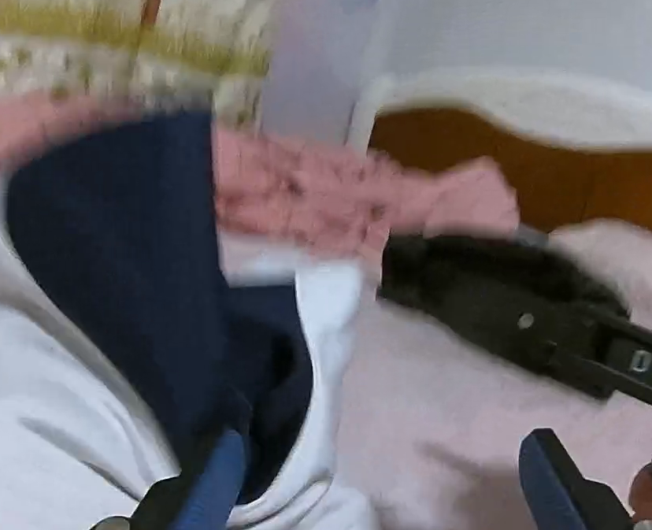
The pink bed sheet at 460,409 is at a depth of 39 centimetres.
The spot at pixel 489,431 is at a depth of 36 centimetres.
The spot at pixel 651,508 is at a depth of 13 centimetres.
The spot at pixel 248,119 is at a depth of 137 centimetres.
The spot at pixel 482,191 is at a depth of 92 centimetres.
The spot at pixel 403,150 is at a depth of 151 centimetres.
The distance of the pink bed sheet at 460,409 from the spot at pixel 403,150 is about 123 centimetres.
